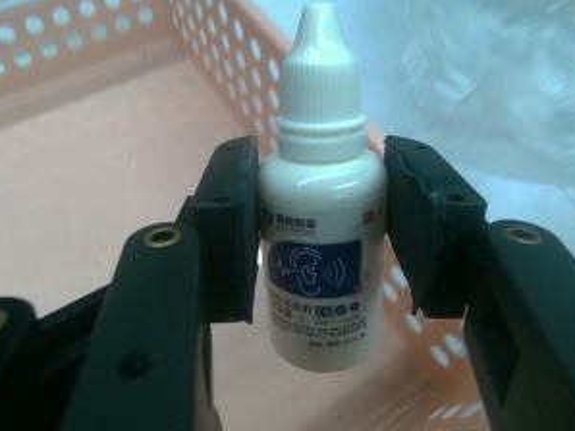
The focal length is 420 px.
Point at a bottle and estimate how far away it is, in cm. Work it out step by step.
Position in the image: (317, 207)
Endpoints: (261, 188), (386, 188)
Size in pixels = 386 − 261 = 125 px
Real size ≈ 2.9 cm
Depth = focal length × real size ÷ size in pixels = 420 × 2.9 ÷ 125 = 9.7 cm
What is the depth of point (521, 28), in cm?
28.9
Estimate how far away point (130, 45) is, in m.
0.267
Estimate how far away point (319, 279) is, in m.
0.099
